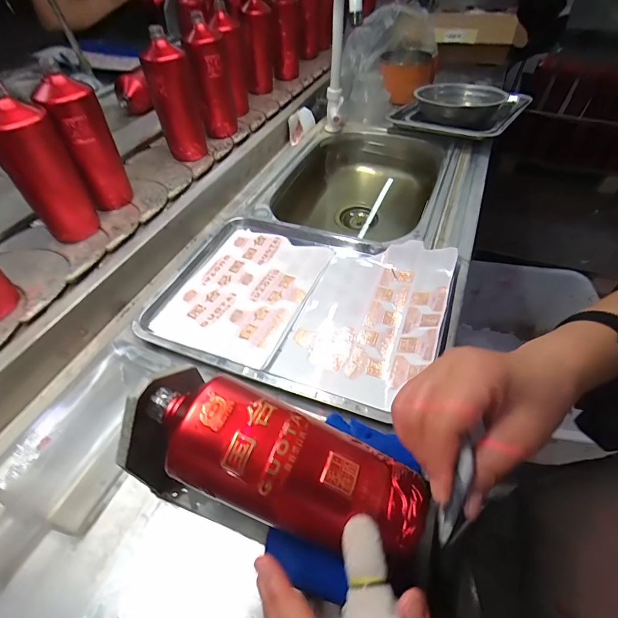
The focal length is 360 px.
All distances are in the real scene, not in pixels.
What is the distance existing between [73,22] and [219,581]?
1.783 m

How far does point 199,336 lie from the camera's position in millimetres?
468

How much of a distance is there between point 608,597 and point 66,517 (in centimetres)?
39.0

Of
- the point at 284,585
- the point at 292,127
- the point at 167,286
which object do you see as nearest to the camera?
the point at 284,585

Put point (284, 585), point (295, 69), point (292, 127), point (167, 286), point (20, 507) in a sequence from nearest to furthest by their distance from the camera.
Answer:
point (284, 585), point (20, 507), point (167, 286), point (292, 127), point (295, 69)

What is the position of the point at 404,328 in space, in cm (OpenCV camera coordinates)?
(12.2, 2.5, 45.9)

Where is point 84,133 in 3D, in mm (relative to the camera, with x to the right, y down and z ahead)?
(-337, -262, 536)

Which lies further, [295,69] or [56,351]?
[295,69]

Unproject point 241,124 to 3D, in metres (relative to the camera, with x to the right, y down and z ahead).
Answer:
(-0.159, -0.436, 0.846)

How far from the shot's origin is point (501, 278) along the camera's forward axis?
118.4cm

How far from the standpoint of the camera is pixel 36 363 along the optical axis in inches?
17.33

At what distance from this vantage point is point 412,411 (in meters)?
0.219

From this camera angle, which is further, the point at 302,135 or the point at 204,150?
the point at 302,135

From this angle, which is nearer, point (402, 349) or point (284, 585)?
point (284, 585)

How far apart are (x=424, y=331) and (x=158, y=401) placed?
1.013 feet

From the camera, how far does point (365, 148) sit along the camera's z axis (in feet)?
2.932

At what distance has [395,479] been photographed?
0.254 m

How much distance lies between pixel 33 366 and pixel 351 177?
71.4cm

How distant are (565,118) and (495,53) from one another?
1079 millimetres

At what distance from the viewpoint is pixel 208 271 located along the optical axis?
550 millimetres

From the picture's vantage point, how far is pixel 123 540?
0.324 m

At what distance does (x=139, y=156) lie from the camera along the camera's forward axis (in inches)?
28.96

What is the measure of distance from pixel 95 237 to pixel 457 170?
0.707m
